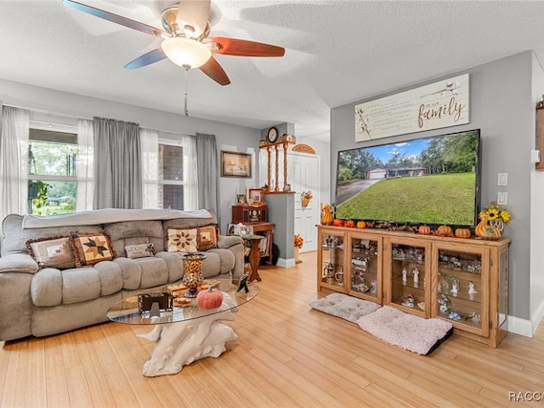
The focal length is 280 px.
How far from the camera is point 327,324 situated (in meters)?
2.74

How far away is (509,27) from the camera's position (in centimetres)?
215

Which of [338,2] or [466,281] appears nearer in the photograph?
[338,2]

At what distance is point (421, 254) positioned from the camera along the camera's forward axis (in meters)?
2.84

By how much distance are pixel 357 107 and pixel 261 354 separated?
3127 millimetres

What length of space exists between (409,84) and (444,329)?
257cm

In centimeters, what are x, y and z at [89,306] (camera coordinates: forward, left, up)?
(266, 170, -95)

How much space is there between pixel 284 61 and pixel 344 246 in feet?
7.12

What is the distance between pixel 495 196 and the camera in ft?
8.71

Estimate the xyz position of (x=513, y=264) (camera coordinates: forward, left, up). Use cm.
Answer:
(258, -220, -55)

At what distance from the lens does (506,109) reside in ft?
8.52

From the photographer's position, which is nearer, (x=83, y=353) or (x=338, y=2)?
(x=338, y=2)

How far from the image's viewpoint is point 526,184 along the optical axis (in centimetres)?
248

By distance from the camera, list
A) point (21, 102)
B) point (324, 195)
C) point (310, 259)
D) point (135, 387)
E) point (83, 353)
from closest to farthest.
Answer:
point (135, 387) < point (83, 353) < point (21, 102) < point (310, 259) < point (324, 195)

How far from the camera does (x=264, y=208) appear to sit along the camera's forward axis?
17.1 feet

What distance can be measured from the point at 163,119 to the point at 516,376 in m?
4.85

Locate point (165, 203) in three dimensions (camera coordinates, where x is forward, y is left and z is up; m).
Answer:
(4.47, 1.67, 0.01)

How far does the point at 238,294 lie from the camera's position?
93.6 inches

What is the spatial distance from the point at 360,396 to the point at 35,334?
2665 mm

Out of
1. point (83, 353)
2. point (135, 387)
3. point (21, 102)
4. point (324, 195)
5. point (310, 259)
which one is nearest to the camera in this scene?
point (135, 387)

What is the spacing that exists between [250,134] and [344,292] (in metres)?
3.35

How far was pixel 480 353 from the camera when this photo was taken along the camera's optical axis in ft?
7.38

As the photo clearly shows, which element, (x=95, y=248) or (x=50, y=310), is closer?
(x=50, y=310)
